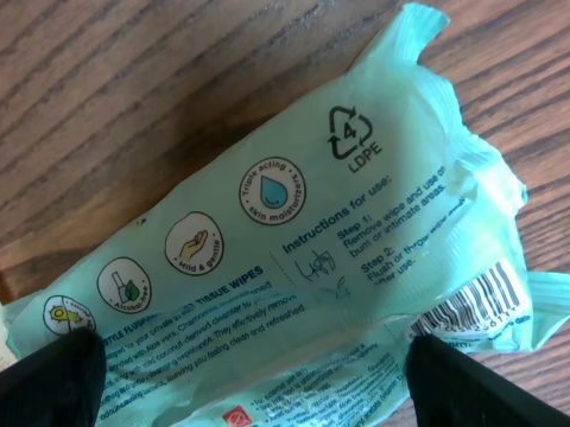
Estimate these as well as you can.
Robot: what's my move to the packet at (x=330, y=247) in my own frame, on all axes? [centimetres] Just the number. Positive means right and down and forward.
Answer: +1.8, -3.0, +0.0
